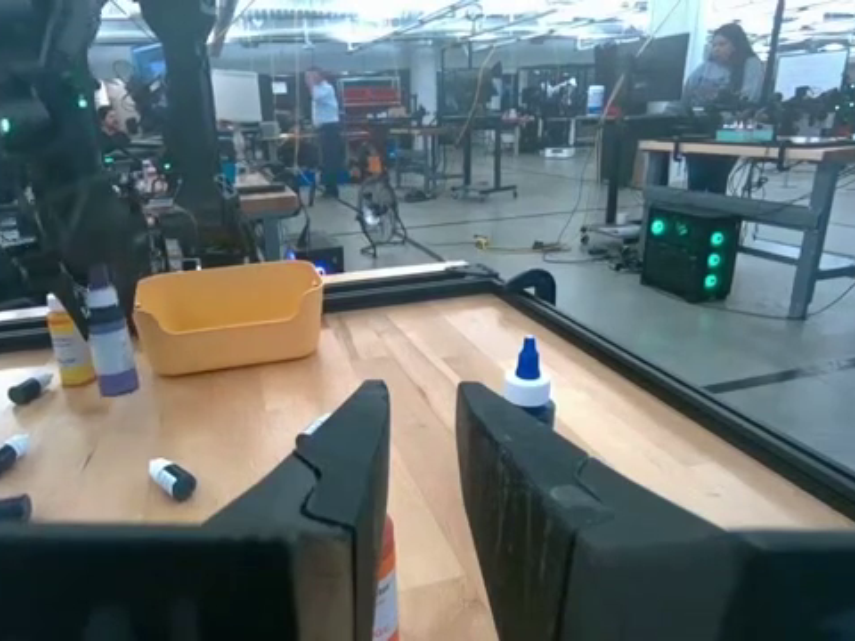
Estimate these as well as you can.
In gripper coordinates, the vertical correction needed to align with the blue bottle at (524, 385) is 105 mm down.
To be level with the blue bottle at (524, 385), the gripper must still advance 215 mm.
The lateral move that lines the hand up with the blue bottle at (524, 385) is 81 mm right.
